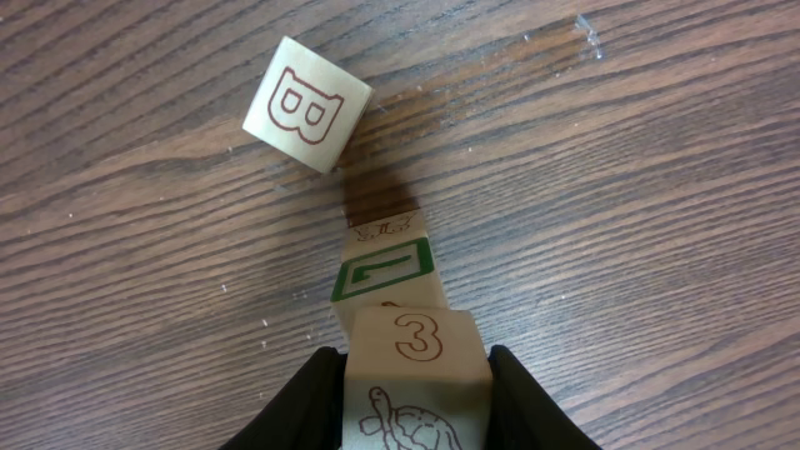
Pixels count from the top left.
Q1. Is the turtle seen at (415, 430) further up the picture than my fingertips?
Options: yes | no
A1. no

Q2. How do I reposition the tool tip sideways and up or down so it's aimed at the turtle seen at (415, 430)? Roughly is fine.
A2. Right: 4 millimeters, down: 0 millimeters

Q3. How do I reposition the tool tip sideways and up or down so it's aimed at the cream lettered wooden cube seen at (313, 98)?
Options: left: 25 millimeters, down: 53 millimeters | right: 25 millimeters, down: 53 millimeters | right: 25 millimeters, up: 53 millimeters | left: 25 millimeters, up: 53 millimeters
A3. left: 25 millimeters, up: 53 millimeters

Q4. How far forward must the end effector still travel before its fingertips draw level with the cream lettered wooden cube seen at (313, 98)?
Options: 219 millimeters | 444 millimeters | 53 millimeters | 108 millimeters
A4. 53 millimeters

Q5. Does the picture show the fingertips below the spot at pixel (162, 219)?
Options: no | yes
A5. yes

